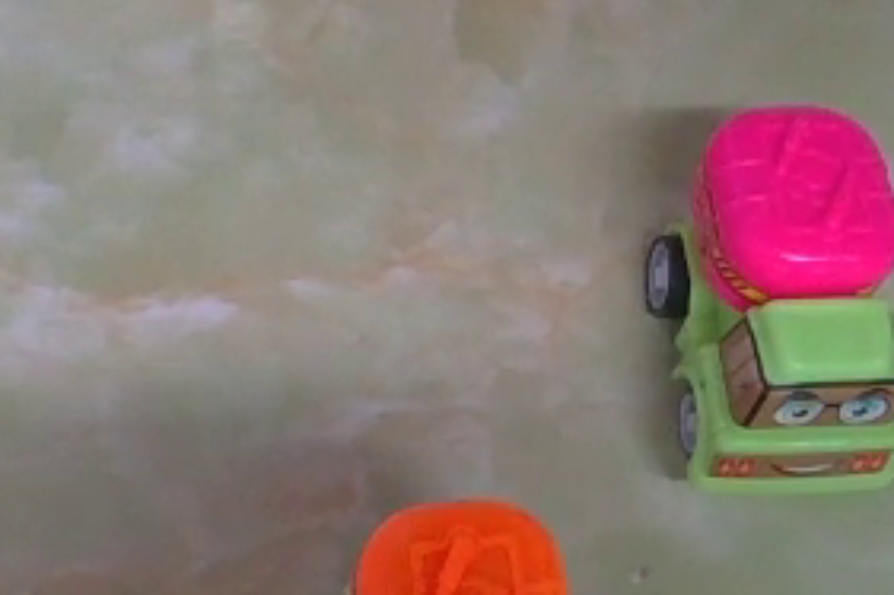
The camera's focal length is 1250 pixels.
If this photo were rotated 180 degrees, would the magenta-topped truck end up left of centre?
yes

If the magenta-topped truck were shoved to the right across the picture, would it head toward the edge or the middle?
the edge

